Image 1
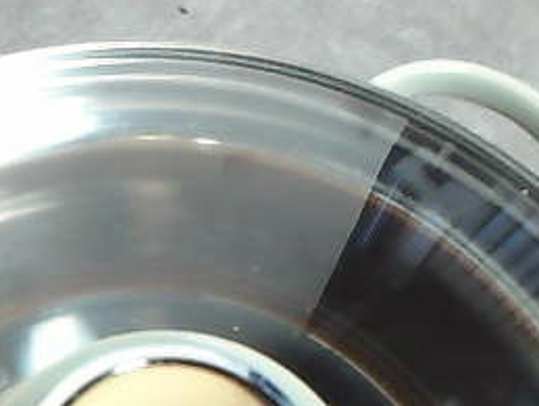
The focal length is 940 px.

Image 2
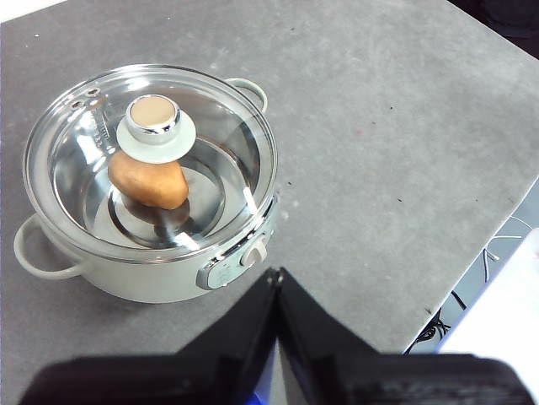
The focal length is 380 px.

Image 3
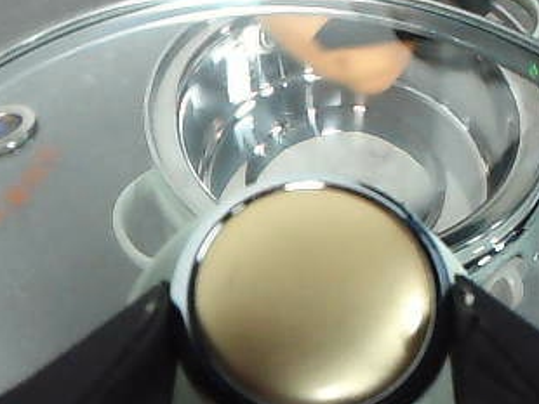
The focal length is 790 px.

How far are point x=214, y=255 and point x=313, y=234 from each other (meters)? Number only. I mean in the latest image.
0.016
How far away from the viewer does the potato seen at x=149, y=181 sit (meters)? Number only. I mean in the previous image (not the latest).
0.402
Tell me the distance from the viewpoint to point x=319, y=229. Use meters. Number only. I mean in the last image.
0.125
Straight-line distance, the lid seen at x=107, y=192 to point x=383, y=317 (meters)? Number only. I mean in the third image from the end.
0.080
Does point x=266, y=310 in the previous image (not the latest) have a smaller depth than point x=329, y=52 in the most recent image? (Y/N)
Y
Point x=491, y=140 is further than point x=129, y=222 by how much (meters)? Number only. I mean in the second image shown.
0.203
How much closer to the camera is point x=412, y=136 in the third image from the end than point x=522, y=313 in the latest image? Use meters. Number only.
0.253
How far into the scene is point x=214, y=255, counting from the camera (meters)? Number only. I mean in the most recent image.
0.124
